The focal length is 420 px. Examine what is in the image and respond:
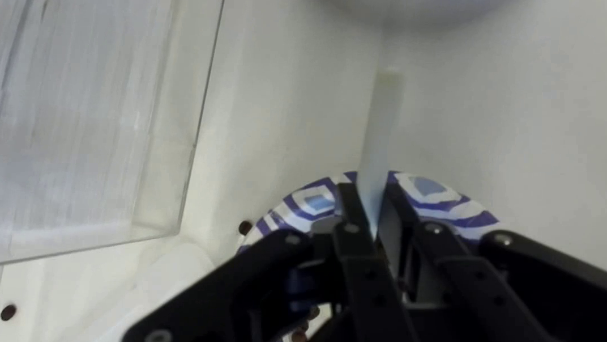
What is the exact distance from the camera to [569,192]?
0.712ft

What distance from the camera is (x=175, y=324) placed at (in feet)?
0.28

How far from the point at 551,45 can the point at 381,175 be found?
0.13 meters

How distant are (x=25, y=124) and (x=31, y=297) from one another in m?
0.17

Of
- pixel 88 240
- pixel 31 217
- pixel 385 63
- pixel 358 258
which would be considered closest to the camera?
pixel 358 258

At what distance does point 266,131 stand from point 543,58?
155 millimetres

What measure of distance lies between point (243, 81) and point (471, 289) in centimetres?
19.2

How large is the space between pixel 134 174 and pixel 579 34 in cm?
25.7

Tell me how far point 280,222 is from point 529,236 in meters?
0.13

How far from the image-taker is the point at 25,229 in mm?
171

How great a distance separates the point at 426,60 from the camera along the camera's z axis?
0.767ft

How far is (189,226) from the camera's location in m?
0.25

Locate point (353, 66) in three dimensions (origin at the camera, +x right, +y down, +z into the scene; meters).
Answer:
(0.028, -0.060, 0.241)

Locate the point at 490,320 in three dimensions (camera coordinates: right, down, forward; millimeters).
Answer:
(36, 29, 83)

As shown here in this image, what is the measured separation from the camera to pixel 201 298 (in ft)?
0.31

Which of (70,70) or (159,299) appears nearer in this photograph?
(70,70)

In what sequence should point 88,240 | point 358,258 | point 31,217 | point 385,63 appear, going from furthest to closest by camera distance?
point 385,63
point 88,240
point 31,217
point 358,258

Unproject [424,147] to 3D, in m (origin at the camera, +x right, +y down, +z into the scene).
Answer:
(0.066, -0.013, 0.231)

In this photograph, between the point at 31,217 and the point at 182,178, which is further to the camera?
the point at 182,178

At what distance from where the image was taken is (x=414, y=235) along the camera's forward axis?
0.13m

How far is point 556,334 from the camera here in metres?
0.11

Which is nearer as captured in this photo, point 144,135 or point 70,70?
point 70,70

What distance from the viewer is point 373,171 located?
0.17m
